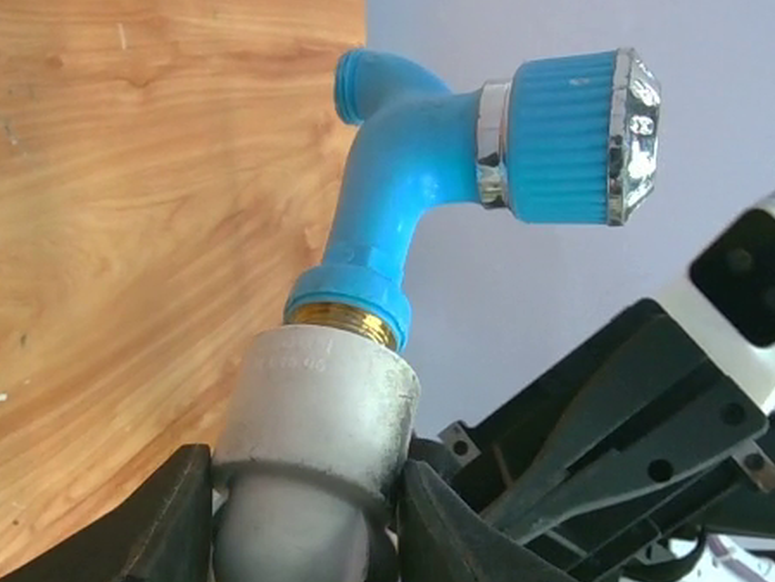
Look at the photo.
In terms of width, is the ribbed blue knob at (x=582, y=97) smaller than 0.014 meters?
no
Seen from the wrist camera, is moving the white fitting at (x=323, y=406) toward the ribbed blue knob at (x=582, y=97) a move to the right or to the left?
right
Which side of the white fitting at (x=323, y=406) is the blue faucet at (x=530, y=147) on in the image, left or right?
right
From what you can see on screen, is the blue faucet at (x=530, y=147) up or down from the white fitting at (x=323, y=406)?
up
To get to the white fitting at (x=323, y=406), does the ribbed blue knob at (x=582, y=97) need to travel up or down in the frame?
down
